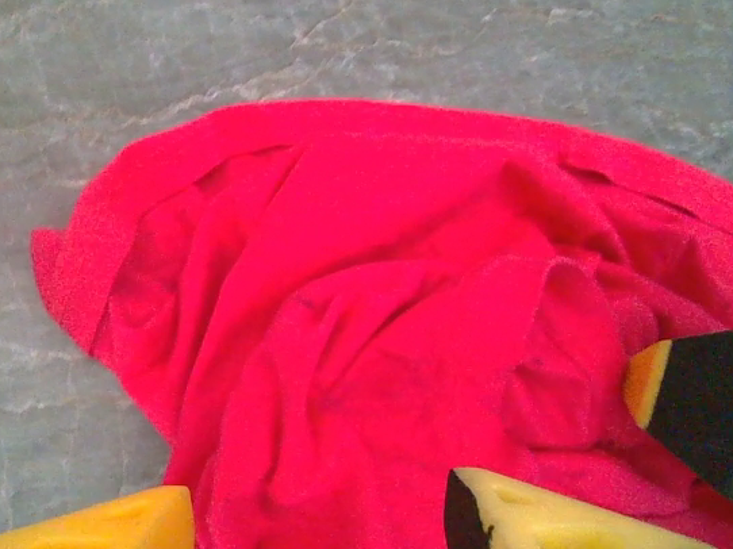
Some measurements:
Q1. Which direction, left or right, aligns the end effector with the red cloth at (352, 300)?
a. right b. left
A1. a

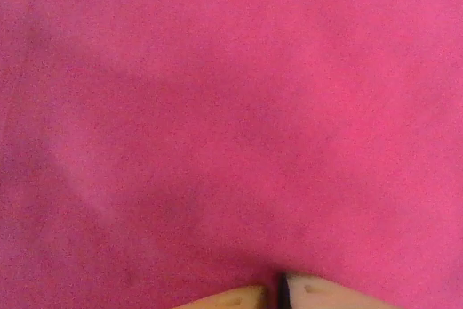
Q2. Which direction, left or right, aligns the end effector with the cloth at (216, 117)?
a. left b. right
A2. a

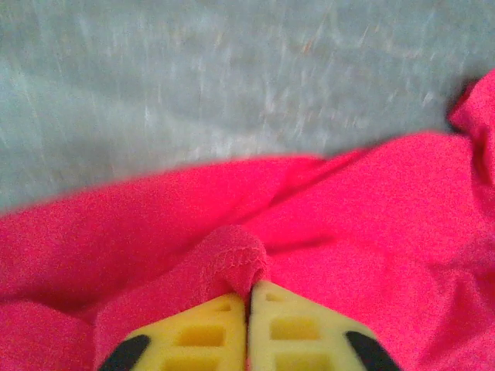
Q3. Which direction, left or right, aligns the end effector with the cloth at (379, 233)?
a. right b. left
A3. a

